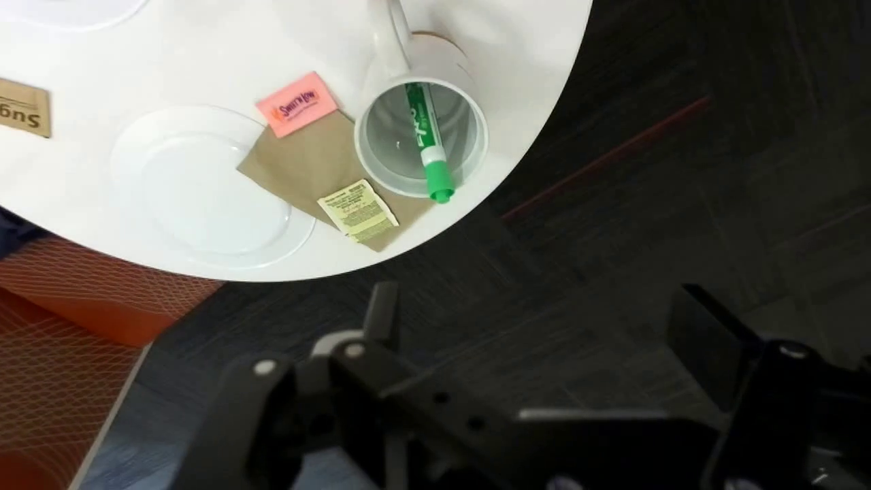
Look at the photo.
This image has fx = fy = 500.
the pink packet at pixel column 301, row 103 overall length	6.0 centimetres.
